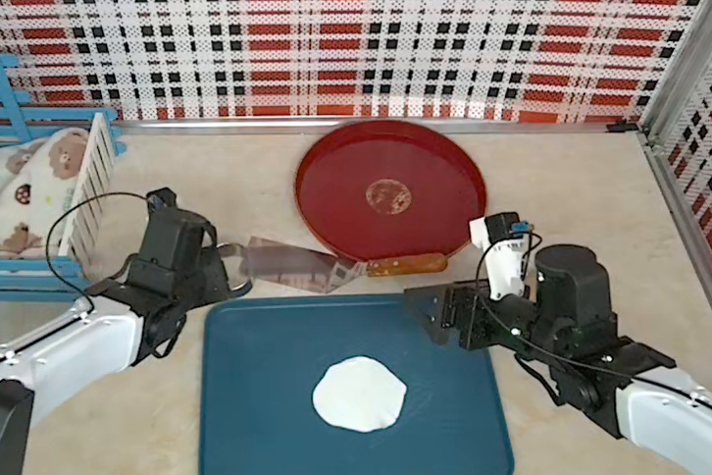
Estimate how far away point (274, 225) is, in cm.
110.4
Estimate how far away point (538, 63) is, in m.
1.206
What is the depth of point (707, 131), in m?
1.140
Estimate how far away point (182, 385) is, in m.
0.934
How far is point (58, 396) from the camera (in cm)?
55.3
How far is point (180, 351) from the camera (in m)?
0.974
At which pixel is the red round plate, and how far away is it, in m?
(367, 191), 1.144 m
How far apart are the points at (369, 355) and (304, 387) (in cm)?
10.0
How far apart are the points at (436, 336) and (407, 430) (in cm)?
19.1
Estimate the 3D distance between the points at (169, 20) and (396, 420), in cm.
68.7
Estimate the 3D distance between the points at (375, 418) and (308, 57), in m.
0.599
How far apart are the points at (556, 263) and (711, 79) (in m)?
0.652
